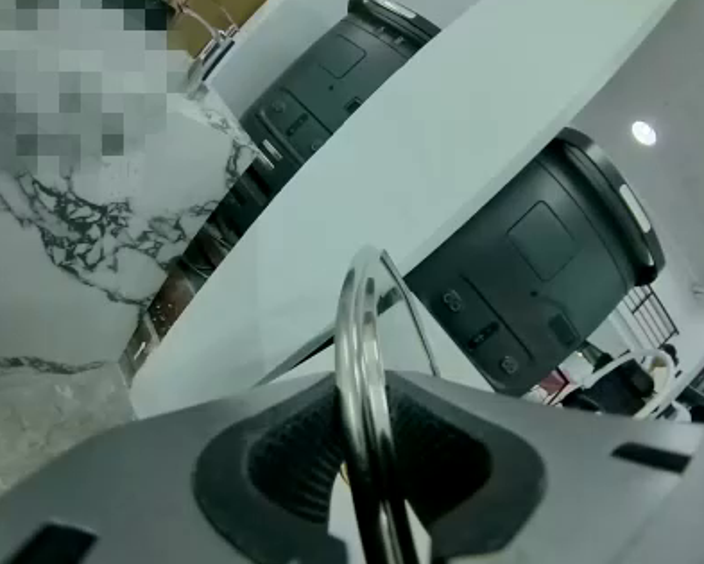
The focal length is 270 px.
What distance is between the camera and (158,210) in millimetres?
370

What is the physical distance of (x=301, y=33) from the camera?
2.456 ft

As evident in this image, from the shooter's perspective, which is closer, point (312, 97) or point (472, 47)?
point (472, 47)

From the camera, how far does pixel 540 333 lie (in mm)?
585

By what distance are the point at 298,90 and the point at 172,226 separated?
602 mm

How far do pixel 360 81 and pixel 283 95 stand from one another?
26.1 cm

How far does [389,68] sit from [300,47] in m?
0.464

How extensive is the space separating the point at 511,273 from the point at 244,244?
22.18 inches

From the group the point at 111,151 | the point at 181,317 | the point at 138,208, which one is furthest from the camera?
the point at 181,317

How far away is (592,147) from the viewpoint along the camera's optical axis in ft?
1.355

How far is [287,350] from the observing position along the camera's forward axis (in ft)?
1.373

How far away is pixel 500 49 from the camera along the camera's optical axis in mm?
256

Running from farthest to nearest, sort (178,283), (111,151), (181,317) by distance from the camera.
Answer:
(178,283) > (181,317) > (111,151)

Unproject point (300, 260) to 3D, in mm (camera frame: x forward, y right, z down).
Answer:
(398, -78, -31)

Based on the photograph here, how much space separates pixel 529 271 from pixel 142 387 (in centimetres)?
100.5

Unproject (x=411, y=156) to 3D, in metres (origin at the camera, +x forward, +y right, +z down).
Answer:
(0.323, 0.078, -0.163)

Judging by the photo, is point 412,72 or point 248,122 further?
point 248,122

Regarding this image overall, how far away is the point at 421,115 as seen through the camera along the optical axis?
1.019 ft

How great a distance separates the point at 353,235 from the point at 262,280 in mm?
172

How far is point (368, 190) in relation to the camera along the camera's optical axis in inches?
13.78

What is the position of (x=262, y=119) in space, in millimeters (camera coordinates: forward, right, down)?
(748, -297, -520)

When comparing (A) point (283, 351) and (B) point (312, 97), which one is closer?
(A) point (283, 351)

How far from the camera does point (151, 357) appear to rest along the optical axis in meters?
0.577
